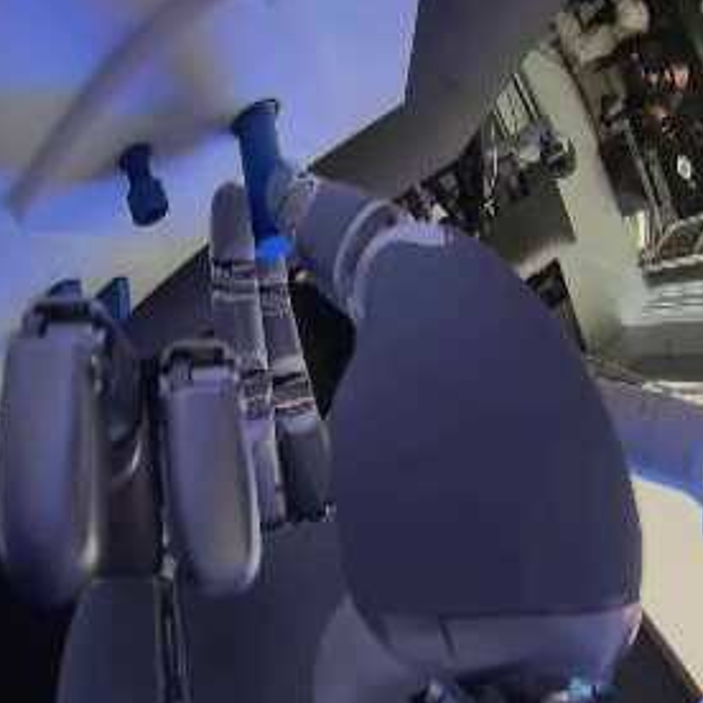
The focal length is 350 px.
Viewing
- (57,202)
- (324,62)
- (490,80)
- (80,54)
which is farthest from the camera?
(490,80)

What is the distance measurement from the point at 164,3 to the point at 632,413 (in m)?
0.516

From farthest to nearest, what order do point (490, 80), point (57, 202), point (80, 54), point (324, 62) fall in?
point (490, 80) → point (324, 62) → point (57, 202) → point (80, 54)

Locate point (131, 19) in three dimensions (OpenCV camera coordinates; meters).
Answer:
(-0.054, -0.063, 0.057)

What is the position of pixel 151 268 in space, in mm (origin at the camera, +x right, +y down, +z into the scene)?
(-130, -41, 198)

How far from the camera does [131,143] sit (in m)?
0.091

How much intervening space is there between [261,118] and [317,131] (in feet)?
0.227

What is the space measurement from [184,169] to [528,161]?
1.608 m

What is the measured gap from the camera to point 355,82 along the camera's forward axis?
154 mm

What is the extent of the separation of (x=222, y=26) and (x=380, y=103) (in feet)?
0.467

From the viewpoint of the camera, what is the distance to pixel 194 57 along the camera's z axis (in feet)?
0.257

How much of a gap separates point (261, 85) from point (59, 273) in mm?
114

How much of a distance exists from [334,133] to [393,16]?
81 millimetres

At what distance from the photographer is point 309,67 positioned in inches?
4.71

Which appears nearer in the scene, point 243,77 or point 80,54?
point 80,54

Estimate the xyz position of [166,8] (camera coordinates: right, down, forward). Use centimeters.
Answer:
(-4.6, -6.7, 6.1)

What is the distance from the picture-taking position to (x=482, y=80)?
0.857 feet

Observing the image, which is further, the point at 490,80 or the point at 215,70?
the point at 490,80

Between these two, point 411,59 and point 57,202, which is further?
point 411,59

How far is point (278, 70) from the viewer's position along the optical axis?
109 millimetres

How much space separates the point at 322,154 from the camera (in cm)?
21.3

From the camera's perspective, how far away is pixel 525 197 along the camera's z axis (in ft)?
4.343

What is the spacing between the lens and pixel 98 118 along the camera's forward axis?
0.239 ft
